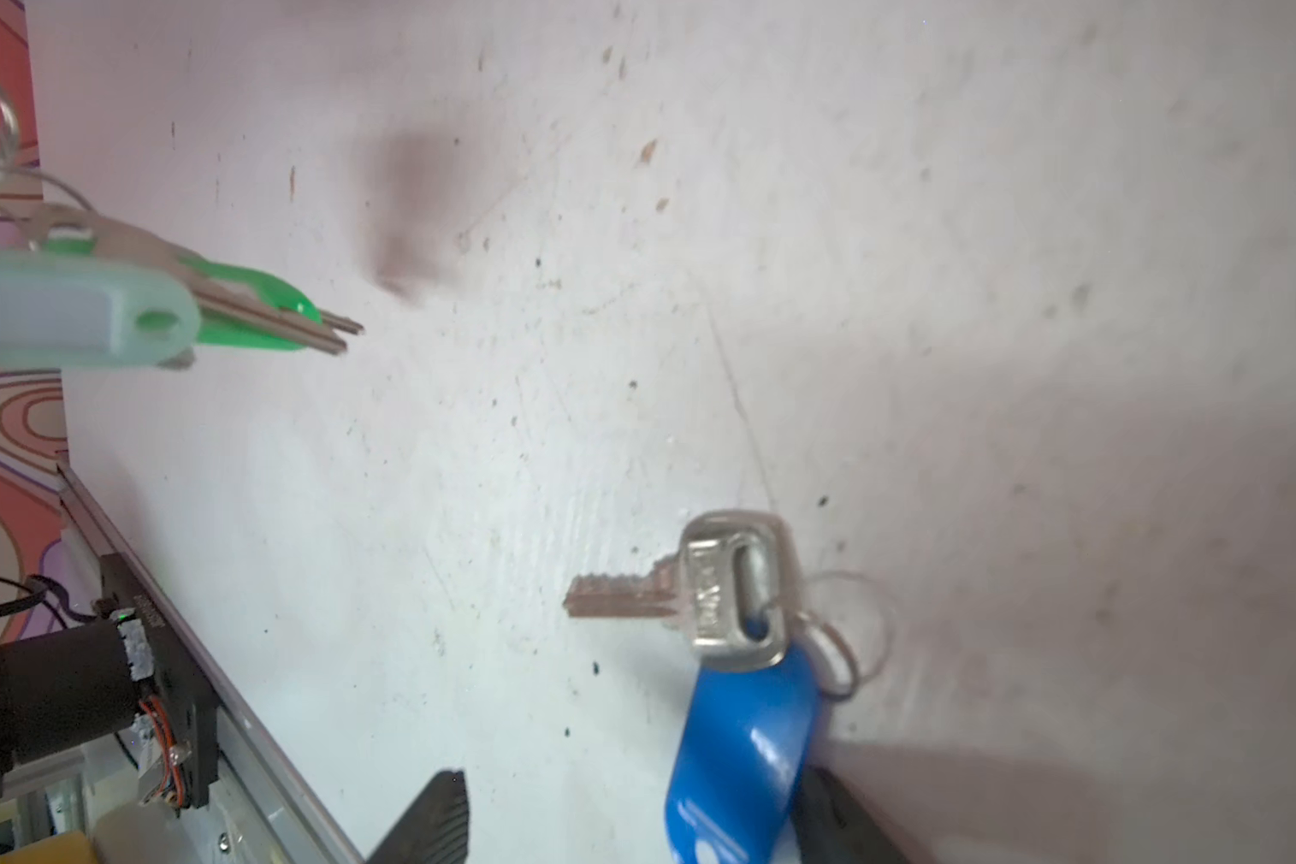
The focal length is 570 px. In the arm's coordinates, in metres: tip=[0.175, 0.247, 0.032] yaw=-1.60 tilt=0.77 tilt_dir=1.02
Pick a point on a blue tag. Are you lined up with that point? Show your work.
Blue tag: pixel (752, 717)
Going straight down, the gripper lands at: (662, 765)
Offset right in the picture ≈ 0.017 m
Offset up in the picture ≈ 0.013 m
Picture right, in the arm's axes = (cos(yaw), sin(yaw)) = (cos(-1.60), sin(-1.60)) = (-0.029, -1.000)
Picture up, in the arm's axes = (-sin(yaw), cos(yaw)) = (1.000, -0.029)
Move = offset right × picture right + offset up × picture up = 0.017 × (-0.029, -1.000) + 0.013 × (1.000, -0.029) = (0.013, -0.017) m
Goal = tip + move = (0.175, 0.247) + (0.013, -0.017) = (0.188, 0.230) m
Length of the move = √(0.013² + (-0.017)²) = 0.021 m
Lined up (within 0.02 m)? 0.021 ≥ 0.02, so no
